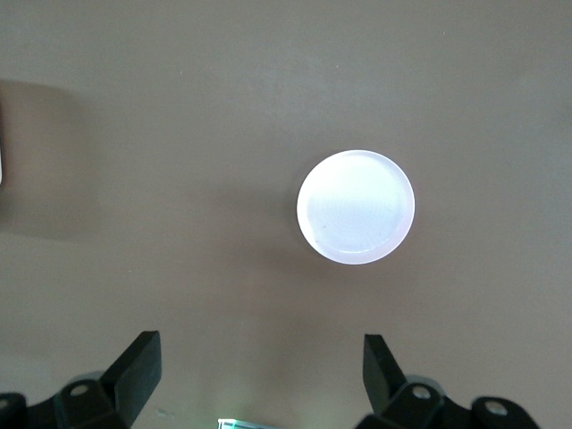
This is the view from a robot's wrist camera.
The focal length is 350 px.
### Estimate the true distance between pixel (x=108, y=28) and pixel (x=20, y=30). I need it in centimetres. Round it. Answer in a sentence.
It's about 14 cm.

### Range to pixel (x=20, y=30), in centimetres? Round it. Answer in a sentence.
It's roughly 54 cm from the lens.

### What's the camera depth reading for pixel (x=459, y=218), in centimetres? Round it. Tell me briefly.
About 56 cm from the camera.

